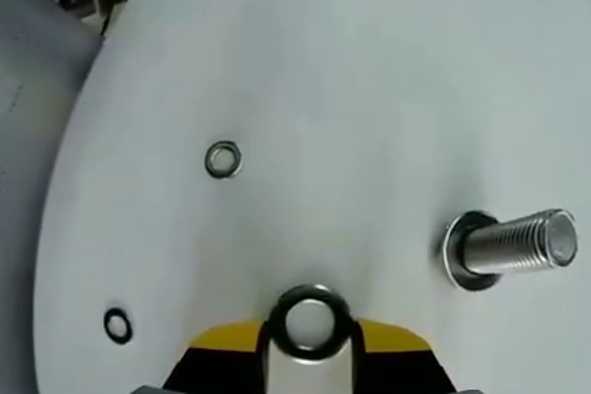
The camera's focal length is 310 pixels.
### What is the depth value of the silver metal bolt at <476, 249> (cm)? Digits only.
10.0

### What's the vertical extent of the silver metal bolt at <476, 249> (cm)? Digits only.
6.5

